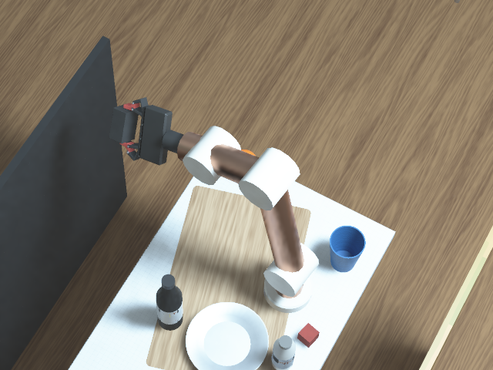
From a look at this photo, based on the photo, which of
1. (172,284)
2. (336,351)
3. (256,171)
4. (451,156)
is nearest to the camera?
(256,171)

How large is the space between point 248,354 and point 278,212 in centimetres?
44.6

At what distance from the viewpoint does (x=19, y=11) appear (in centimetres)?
413.9

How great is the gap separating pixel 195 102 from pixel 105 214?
0.509 metres

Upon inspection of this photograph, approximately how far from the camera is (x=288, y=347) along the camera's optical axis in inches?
111.89

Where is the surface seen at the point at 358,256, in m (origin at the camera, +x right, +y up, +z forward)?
(0.262, -0.167, 2.975)

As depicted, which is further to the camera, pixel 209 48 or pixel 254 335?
pixel 209 48

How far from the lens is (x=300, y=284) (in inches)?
113.71

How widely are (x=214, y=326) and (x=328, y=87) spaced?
4.205 feet

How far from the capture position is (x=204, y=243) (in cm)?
309.1

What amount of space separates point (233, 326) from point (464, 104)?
4.585 ft

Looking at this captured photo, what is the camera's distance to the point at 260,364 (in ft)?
9.621

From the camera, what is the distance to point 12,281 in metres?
3.258

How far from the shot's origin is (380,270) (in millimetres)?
3762

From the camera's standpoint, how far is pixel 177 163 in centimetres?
390.4

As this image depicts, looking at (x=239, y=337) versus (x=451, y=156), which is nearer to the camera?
(x=239, y=337)

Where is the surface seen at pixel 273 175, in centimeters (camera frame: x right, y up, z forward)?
(5.4, 2.0, 259.0)
